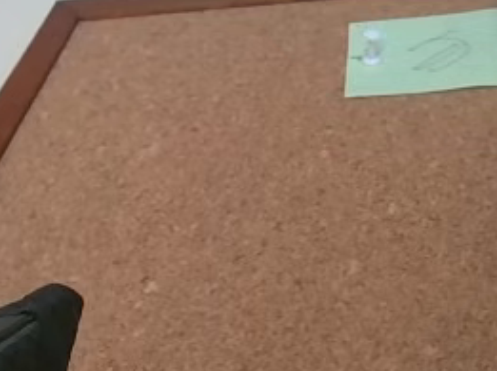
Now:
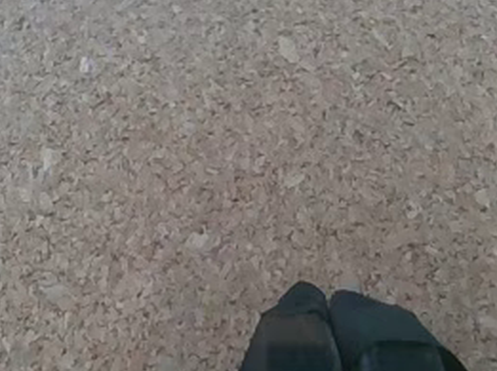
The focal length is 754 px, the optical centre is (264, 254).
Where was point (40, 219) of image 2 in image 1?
[340, 304]
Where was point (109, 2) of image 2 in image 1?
[419, 167]
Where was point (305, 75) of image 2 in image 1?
out of view
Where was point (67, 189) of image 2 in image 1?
[360, 290]
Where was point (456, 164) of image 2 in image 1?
out of view
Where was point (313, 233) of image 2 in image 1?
out of view
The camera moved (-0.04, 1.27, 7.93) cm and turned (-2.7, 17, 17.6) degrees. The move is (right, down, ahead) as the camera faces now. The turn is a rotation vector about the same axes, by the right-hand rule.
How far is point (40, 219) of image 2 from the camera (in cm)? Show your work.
Same point in image 1: (340, 304)
Lens distortion: small
With the camera's turn undone = (340, 304) rotated by (2.7, -17, -17.6) degrees = (124, 278)
Parallax in x = 124 − 40 = 84 px
Pixels from centre = 124 − 264 = -140 px
Depth = (focal length × move right − pixels from centre × move ahead) ÷ parallax = (754 × (-0.04) − (-140) × 7.93) ÷ 84 = (-30.16 − (-1110.2)) ÷ 84 = 1080.04 ÷ 84 = 12.9 cm
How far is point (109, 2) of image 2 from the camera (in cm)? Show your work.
Same point in image 1: (419, 167)
Lens distortion: small
With the camera's turn undone = (419, 167) rotated by (2.7, -17, -17.6) degrees = (158, 124)
Parallax in y = 124 − 2 = 122 px
Pixels from centre = 124 − 254 = -130 px
Depth = (focal length × move down − pixels from centre × move ahead) ÷ parallax = (754 × 1.27 − (-130) × 7.93) ÷ 122 = (957.58 − (-1030.9)) ÷ 122 = 1988.48 ÷ 122 = 16.3 cm
